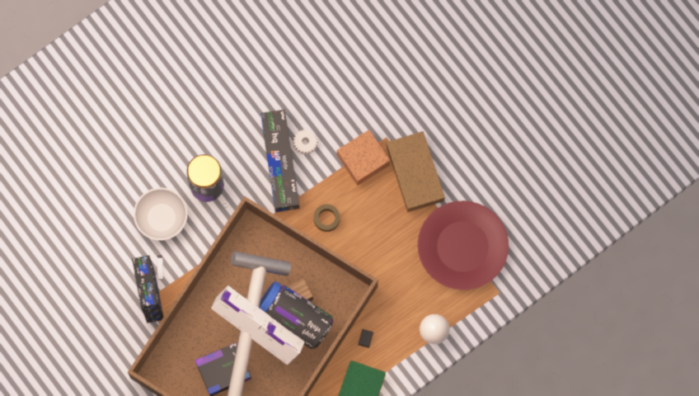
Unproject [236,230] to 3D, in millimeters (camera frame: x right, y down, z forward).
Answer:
(-217, 62, 5072)

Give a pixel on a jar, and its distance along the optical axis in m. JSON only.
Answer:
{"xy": [297, 314], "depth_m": 4.930}

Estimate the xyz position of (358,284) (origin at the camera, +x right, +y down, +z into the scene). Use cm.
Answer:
(1.8, 16.4, 505.0)

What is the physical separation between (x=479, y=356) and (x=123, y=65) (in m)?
1.205

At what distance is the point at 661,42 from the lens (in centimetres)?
516.5

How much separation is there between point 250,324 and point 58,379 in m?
0.396

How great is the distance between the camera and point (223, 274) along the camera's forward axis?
16.577ft

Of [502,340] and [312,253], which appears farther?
[502,340]

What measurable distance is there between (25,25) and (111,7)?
3.038 feet

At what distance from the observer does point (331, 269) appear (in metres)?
5.056

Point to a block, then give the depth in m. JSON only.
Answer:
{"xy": [365, 338], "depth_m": 5.015}

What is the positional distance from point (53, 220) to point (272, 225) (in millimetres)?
419

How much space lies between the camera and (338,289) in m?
5.047

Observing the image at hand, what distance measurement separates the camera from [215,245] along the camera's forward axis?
499.2 cm

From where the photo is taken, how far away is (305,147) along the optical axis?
16.711ft

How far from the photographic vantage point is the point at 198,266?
16.347ft

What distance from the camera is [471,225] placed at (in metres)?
5.076

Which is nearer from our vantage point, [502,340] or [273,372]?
[273,372]
